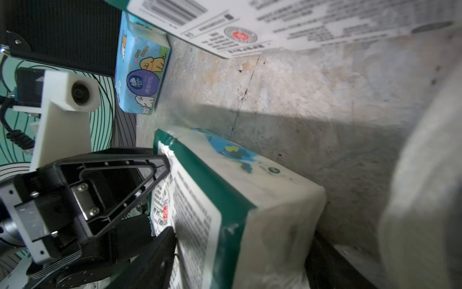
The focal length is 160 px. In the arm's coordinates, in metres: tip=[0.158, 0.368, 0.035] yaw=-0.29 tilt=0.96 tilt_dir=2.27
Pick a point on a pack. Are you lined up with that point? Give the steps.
Pack: pixel (224, 187)
Where the gripper would land if lowered straight down: (236, 235)
Gap right in the picture ≈ 0.013 m (as if seen from straight overhead; perspective puts the point's pixel left of the landing spot)
Gap up in the picture ≈ 0.032 m
Picture right, in the arm's axes = (cos(yaw), sin(yaw)) = (cos(-0.29), sin(-0.29)) = (0.958, -0.286)
Picture up, in the arm's axes = (-sin(yaw), cos(yaw)) = (0.286, 0.958)
Move = gap right × picture right + gap up × picture up = 0.013 × (0.958, -0.286) + 0.032 × (0.286, 0.958) = (0.022, 0.027) m
Goal = tip + move = (0.158, 0.368) + (0.022, 0.027) = (0.180, 0.395) m
Distance to move = √(0.022² + 0.027²) = 0.035 m
Lined up (within 0.02 m)? 0.035 ≥ 0.02, so no
